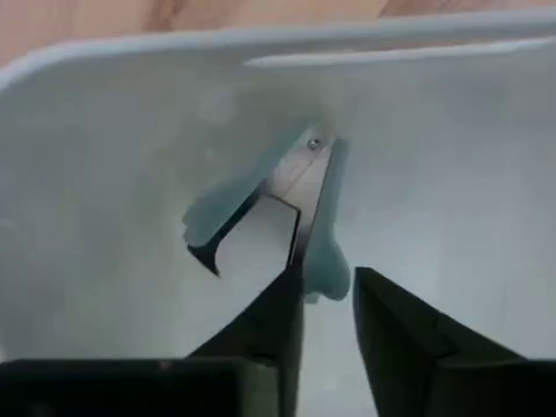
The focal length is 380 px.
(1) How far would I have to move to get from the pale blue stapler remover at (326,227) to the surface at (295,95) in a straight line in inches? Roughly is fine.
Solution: 2
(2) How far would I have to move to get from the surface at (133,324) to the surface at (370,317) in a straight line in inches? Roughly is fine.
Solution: 4
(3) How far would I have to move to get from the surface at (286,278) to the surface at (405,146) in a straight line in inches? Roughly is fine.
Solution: 3
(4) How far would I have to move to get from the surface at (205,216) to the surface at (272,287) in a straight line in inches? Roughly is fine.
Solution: 2
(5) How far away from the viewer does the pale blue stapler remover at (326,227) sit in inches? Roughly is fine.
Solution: 5
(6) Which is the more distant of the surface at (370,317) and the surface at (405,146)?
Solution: surface at (405,146)
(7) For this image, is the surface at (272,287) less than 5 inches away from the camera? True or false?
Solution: true
